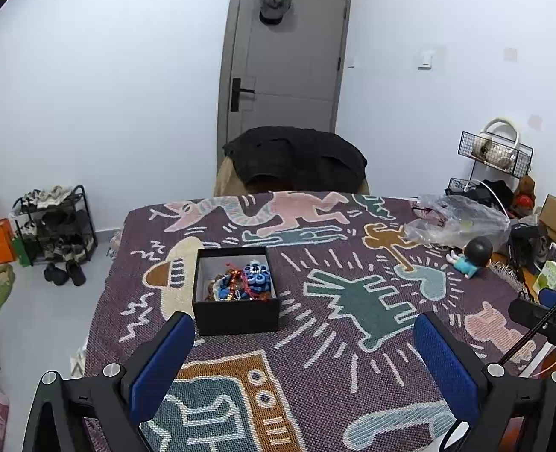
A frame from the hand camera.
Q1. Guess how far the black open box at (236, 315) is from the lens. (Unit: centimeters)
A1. It's 29.2 centimeters away.

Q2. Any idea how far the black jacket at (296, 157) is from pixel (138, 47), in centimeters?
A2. Just about 138.0 centimeters.

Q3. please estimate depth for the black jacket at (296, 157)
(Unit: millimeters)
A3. 840 millimeters.

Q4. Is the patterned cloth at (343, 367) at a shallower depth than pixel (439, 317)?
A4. Yes

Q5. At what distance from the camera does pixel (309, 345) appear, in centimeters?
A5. Roughly 29.9 centimeters from the viewpoint.

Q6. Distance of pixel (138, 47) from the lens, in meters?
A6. 1.208 meters or so.

